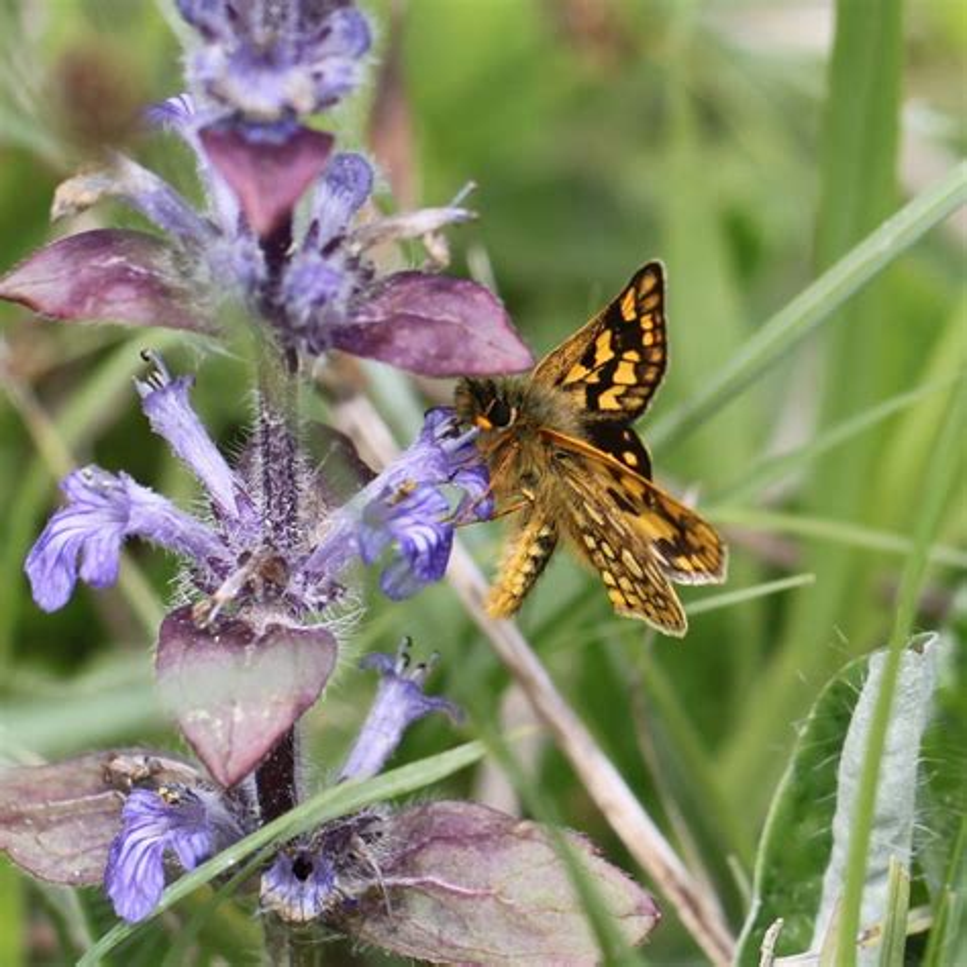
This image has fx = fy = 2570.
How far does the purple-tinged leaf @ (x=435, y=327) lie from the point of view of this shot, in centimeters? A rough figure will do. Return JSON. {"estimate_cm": 17}
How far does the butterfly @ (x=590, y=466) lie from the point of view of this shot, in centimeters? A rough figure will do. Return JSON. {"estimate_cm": 20}
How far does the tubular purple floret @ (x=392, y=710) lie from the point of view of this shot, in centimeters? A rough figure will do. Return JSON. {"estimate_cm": 19}
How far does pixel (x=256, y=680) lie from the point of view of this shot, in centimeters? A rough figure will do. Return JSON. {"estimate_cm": 17}
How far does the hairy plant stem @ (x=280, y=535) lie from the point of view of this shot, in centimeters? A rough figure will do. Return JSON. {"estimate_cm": 18}
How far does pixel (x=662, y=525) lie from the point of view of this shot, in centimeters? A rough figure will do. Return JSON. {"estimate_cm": 19}
